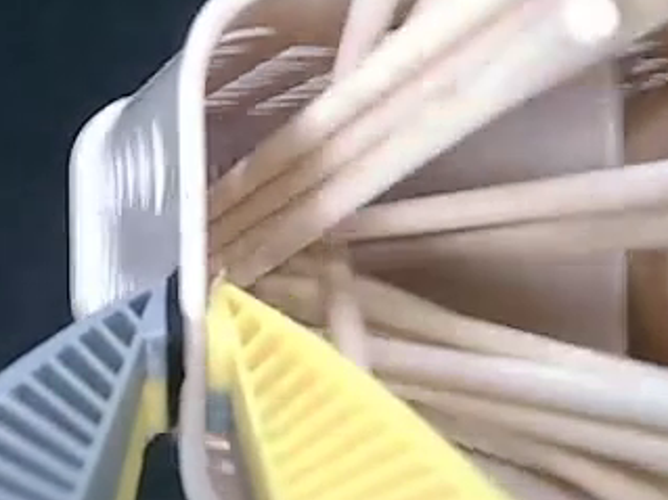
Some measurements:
Operator: So how far away from us is the spot at [124, 28] in this picture?
Robot: Roughly 0.286m.
Operator: Any idea how far the spot at [7, 404] is from the spot at [124, 28]?
Robot: It comes to 0.206m.
Operator: the depth at the spot at [273, 488]?
Robot: The camera is 0.096m from the spot at [273, 488].
Operator: Find the distance between the spot at [7, 404] and the camera.
Robot: Roughly 0.101m from the viewpoint.
Operator: How far is the spot at [348, 440] away from the spot at [478, 494]?
Robot: I'd say 0.015m.
